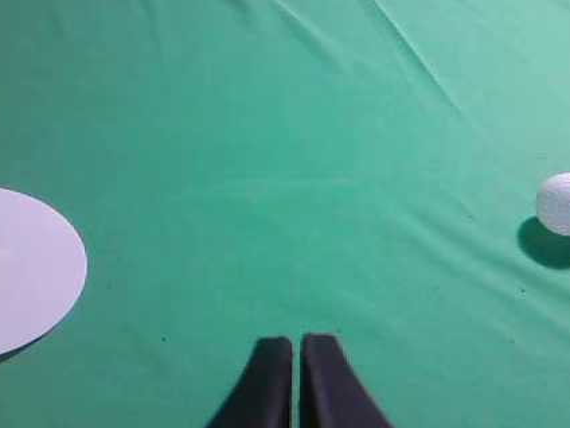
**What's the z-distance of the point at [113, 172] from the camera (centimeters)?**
42.2 centimeters

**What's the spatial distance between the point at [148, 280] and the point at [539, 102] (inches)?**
14.6 inches

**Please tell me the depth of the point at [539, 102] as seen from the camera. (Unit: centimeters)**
55.5 centimeters

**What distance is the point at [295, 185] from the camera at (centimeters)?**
43.5 centimeters

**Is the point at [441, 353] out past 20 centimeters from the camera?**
Yes

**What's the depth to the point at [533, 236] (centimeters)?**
42.2 centimeters

